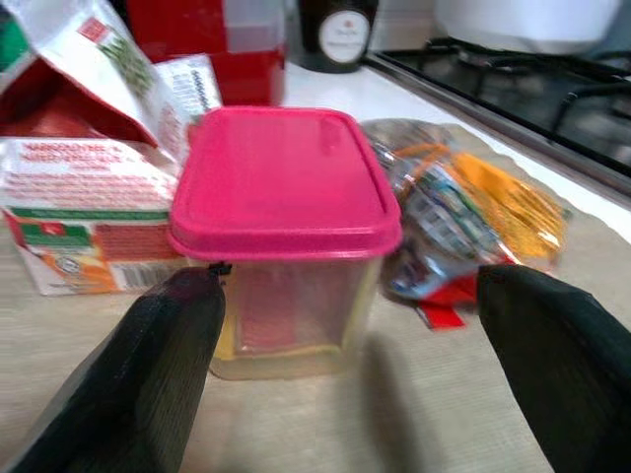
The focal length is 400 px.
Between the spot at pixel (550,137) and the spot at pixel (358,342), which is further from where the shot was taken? the spot at pixel (550,137)
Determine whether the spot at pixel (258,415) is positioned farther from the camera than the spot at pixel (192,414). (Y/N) Y
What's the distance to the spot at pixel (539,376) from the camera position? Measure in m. 0.075 metres
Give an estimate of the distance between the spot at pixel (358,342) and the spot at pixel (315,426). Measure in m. 0.031 metres
